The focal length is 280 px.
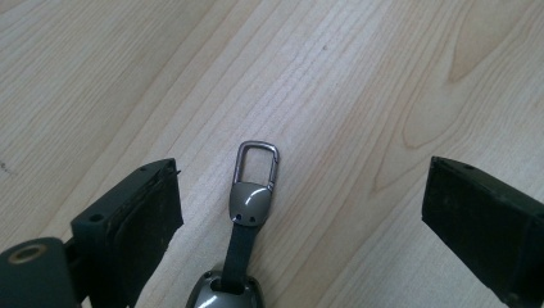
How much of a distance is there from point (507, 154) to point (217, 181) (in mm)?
149

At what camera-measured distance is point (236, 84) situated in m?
0.151

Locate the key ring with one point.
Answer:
[250,193]

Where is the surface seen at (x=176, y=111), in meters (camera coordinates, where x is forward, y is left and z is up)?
(0.151, 0.052, 0.024)

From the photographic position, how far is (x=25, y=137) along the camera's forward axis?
0.154 meters

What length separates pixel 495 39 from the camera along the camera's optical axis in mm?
145

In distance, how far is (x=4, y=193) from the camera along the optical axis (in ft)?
0.501

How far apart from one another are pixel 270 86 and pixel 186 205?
0.077 m

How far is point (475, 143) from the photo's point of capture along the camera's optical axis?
0.465 ft

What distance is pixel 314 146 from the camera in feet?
0.479

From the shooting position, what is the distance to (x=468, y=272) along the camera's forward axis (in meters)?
0.137

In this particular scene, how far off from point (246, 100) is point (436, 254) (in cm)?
12.5

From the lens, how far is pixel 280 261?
14.2 cm

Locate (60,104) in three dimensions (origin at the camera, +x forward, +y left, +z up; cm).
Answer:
(15.5, 11.9, 2.8)

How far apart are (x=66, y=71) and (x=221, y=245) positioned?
0.131 meters
